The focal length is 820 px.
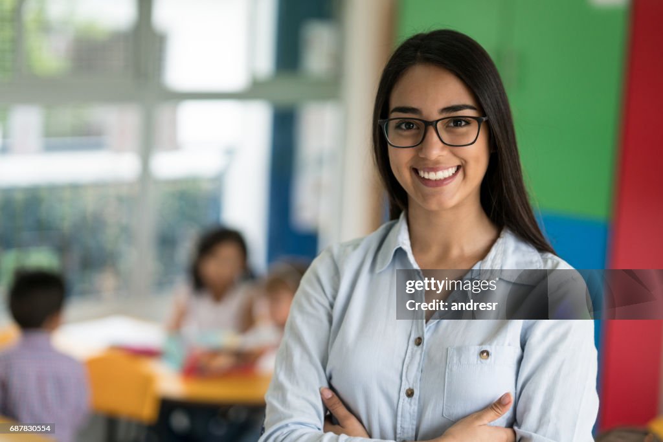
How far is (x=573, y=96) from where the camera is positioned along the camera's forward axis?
374cm

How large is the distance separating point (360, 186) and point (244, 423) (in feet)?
6.49

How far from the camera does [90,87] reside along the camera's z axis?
167 inches

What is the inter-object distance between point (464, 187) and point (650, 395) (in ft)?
8.64

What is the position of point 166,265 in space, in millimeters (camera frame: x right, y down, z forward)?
(-957, 259, 4762)

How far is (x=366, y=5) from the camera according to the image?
495 cm

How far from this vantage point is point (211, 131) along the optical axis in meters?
4.86

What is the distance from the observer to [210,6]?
4.64 meters

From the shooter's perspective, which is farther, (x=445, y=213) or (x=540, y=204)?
(x=540, y=204)

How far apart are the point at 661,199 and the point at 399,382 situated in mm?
2418

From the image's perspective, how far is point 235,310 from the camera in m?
3.86

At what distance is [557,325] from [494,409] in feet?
0.52

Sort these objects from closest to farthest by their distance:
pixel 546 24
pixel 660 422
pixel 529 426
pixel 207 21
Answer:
pixel 529 426 → pixel 660 422 → pixel 546 24 → pixel 207 21

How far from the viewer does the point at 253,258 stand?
5.16 m

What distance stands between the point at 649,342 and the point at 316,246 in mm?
2447

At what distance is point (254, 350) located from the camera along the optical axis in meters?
3.38

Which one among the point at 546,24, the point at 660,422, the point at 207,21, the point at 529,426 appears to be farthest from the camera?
the point at 207,21

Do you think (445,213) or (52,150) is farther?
(52,150)

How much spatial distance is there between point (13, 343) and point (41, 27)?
1594 millimetres

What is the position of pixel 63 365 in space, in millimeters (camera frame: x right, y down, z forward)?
(-962, 517, 2938)

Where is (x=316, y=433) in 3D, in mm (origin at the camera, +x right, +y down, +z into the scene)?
(-24, 335, 1289)

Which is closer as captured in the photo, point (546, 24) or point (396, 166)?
point (396, 166)

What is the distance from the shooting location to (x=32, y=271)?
324cm
